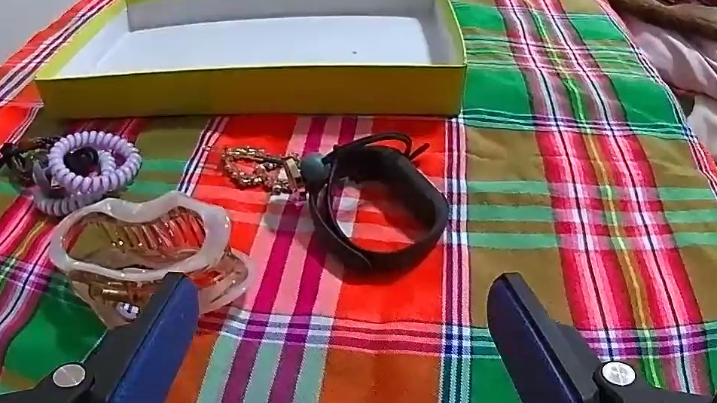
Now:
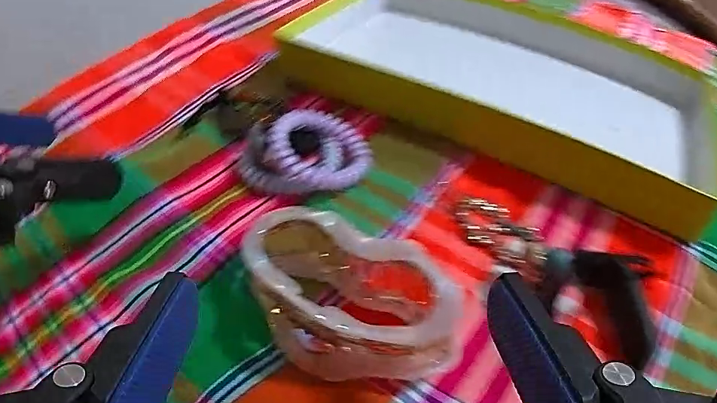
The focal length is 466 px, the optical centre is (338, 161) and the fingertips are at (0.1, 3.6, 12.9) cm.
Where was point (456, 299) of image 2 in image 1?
[221, 221]
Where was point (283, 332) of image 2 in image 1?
[109, 314]
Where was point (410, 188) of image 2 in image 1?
[182, 165]
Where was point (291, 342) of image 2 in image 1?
[116, 318]
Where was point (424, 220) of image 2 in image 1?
[198, 183]
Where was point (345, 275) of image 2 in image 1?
[143, 251]
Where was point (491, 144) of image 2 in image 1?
[245, 102]
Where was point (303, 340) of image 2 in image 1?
[124, 311]
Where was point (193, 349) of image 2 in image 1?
[46, 364]
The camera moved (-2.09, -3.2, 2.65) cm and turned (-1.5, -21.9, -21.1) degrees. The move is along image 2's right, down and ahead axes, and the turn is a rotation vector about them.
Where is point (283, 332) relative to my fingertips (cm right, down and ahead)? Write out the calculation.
In image 1: (109, 314)
Lens distortion: noticeable, but triangulation still works here
With the camera's turn undone = (109, 314) rotated by (1.5, 21.9, 21.1) degrees = (269, 233)
Parallax in y = 233 − 332 = -99 px
Pixels from centre = 233 − 161 = 72 px
Depth = (focal length × move down − pixels from centre × move ahead) / parallax = (466 × (-3.2) − 72 × 2.65) / (-99) = (-1491.2 − 190.8) / (-99) = -1682 / (-99) = 17.0 cm
Right of the camera ≈ -2.1 cm
Down from the camera ≈ 6.6 cm
From the fingertips = (right, down, depth) − fingertips = (-2.1, 6.6, 17.0) − (0.1, 3.6, 12.9) = (-2.2, 3.0, 4.1) cm
Between the fingers? no
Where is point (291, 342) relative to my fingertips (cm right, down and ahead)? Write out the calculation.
In image 1: (116, 318)
Lens distortion: noticeable, but triangulation still works here
With the camera's turn undone = (116, 318) rotated by (1.5, 21.9, 21.1) degrees = (273, 239)
Parallax in y = 239 − 342 = -103 px
Pixels from centre = 239 − 161 = 78 px
Depth = (focal length × move down − pixels from centre × move ahead) / parallax = (466 × (-3.2) − 78 × 2.65) / (-103) = (-1491.2 − 206.7) / (-103) = -1697.9 / (-103) = 16.5 cm
Right of the camera ≈ -1.7 cm
Down from the camera ≈ 6.8 cm
From the fingertips = (right, down, depth) − fingertips = (-1.7, 6.8, 16.5) − (0.1, 3.6, 12.9) = (-1.8, 3.2, 3.6) cm
Between the fingers? no
